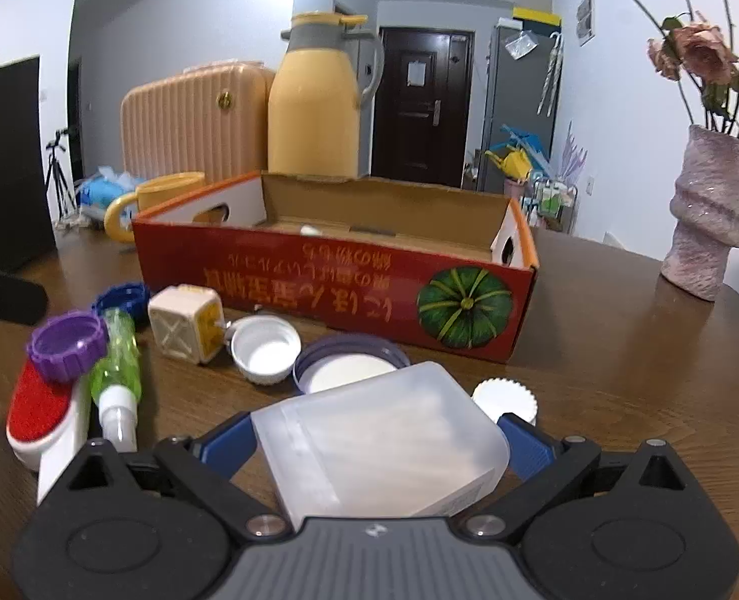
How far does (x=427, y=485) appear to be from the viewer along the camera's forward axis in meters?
0.104

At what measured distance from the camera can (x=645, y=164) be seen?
954 mm

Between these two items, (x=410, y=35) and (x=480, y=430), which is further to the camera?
(x=410, y=35)

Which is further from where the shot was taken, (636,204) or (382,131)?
(382,131)

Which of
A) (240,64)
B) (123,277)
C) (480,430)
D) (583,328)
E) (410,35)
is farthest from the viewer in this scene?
(410,35)

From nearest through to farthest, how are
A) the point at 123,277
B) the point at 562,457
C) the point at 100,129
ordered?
the point at 562,457
the point at 123,277
the point at 100,129

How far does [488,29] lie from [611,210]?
3667mm

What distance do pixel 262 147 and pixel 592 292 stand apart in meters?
0.497

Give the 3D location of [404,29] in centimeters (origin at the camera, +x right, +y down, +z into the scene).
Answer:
(41.4, -340.3, 376.9)

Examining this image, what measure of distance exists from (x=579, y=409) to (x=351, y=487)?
17.0 cm

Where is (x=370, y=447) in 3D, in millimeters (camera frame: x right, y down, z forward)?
(0, 47, 114)

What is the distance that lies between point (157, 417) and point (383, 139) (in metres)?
4.813

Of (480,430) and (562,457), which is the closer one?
(562,457)

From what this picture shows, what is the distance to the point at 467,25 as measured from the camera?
11.552 ft

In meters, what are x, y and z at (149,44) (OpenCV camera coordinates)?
(-2.063, -2.454, 2.442)

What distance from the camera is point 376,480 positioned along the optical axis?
0.104m

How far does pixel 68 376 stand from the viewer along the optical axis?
14.8cm

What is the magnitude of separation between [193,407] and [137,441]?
40mm

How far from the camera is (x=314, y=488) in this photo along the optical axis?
0.323 ft

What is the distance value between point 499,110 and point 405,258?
290.8cm

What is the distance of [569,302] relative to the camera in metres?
0.331

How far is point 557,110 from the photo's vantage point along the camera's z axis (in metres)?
2.334

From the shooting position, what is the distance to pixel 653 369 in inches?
9.36
